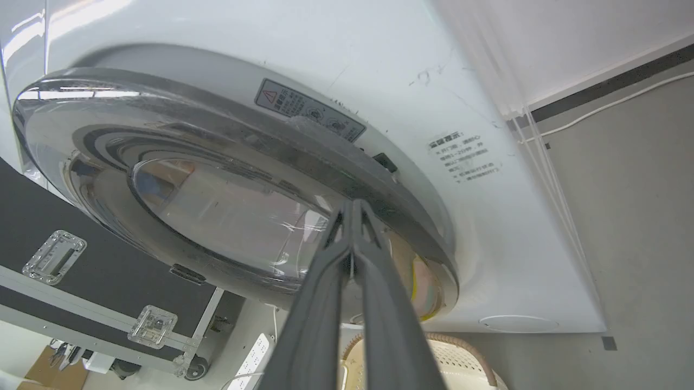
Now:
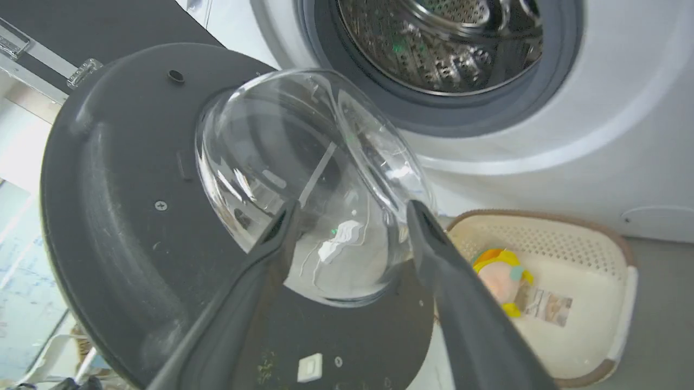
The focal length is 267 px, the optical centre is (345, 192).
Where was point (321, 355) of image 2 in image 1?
out of view
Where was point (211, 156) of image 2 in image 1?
out of view
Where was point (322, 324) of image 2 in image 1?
out of view
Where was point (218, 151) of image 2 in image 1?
out of view
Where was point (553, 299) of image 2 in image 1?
out of view
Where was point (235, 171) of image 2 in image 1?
out of view
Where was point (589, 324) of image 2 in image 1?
out of view
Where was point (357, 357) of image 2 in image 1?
out of view
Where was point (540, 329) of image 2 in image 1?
out of view
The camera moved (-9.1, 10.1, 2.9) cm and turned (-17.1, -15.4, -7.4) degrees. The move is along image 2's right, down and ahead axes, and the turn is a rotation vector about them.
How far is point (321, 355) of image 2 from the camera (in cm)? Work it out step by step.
Match in image 1: out of view, so can't triangulate
Depth by eye ≈ 19.1 cm
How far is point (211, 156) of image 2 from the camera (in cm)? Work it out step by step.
Match in image 1: out of view, so can't triangulate
Depth by eye ≈ 19.1 cm
